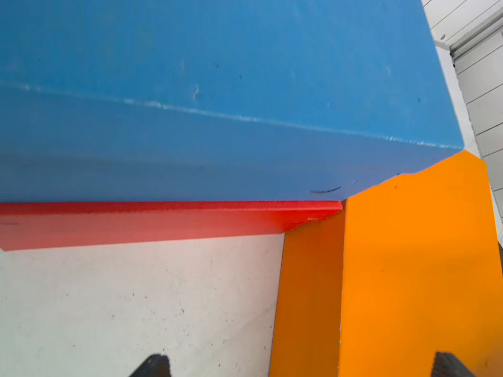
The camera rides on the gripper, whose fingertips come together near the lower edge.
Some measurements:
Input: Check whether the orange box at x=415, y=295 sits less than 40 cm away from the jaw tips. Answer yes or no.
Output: yes
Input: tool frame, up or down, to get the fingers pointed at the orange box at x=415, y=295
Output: down
